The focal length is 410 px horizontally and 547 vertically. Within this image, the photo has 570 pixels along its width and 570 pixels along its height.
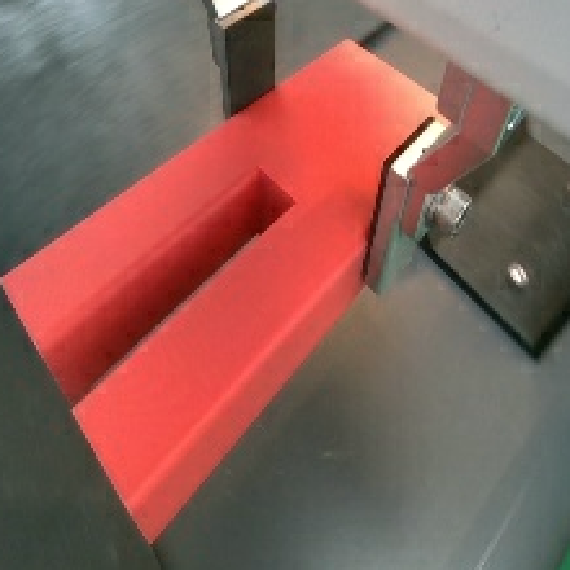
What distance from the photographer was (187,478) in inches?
4.15

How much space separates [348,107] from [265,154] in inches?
1.65

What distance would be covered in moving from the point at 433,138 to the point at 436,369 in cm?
14.7

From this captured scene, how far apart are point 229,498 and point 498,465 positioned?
14.0cm

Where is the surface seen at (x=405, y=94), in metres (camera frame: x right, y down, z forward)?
(0.052, -0.061, 0.172)

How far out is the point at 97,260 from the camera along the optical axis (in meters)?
0.120

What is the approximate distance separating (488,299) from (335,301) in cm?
15.4

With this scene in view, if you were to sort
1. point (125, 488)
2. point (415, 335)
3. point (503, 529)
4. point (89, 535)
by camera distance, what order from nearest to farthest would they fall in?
1. point (125, 488)
2. point (89, 535)
3. point (503, 529)
4. point (415, 335)

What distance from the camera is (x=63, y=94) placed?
0.830 feet

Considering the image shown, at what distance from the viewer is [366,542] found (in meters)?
0.198

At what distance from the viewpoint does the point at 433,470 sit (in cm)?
21.1

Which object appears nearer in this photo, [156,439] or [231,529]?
[156,439]

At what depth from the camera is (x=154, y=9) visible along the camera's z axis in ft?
0.902

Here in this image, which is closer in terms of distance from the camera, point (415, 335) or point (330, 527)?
point (330, 527)

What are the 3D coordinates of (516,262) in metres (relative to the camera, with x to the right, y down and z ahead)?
(0.146, -0.010, 0.254)

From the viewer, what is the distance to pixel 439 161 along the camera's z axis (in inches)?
4.13

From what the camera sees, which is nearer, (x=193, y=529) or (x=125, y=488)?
(x=125, y=488)

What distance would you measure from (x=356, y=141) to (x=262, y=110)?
0.126 ft

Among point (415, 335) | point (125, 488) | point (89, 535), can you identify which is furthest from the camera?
point (415, 335)

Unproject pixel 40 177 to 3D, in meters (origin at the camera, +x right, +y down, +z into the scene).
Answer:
(-0.153, -0.050, 0.250)

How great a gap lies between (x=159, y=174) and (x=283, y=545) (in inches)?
5.64

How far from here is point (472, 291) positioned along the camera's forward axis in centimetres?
24.9

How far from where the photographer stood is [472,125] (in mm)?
98
